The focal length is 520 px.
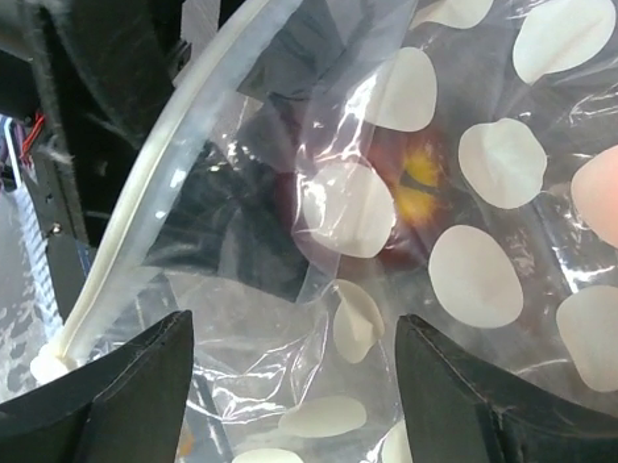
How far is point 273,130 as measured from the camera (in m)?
0.147

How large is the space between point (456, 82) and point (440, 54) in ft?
0.033

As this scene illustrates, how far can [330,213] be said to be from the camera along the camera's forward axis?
15.1cm

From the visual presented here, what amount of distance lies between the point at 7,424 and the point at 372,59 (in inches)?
5.43

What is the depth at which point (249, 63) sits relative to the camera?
0.136m

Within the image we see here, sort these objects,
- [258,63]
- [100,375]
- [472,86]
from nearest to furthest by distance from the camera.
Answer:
[100,375] < [258,63] < [472,86]

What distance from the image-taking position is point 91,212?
0.154 meters

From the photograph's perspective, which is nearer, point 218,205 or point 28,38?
point 28,38

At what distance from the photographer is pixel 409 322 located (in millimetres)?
132

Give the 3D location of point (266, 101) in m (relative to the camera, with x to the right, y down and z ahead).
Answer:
(-0.012, -0.036, 0.144)

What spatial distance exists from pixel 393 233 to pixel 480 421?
0.258 ft

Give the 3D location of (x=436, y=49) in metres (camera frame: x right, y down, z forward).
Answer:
(0.040, -0.057, 0.166)

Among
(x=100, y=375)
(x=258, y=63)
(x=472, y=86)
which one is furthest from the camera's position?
(x=472, y=86)

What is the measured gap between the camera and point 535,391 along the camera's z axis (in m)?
0.087

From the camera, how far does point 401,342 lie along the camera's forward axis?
13.6 centimetres

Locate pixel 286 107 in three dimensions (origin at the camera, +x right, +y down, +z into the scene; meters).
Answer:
(-0.006, -0.035, 0.150)

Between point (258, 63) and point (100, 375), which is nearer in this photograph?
point (100, 375)

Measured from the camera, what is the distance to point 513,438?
65 mm

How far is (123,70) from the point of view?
114mm

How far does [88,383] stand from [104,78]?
6.3cm

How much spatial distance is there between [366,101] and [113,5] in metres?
0.074

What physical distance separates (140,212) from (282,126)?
47mm

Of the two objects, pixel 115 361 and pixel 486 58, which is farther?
pixel 486 58
